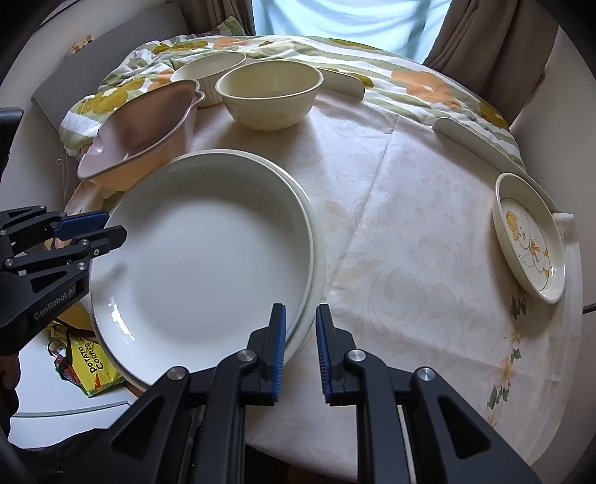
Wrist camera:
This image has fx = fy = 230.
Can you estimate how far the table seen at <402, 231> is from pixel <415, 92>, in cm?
76.1
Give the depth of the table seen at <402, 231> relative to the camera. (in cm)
18.6
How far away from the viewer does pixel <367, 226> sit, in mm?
186
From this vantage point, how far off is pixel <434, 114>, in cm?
54.3
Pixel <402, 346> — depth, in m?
0.151
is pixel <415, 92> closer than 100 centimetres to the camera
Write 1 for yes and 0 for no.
1
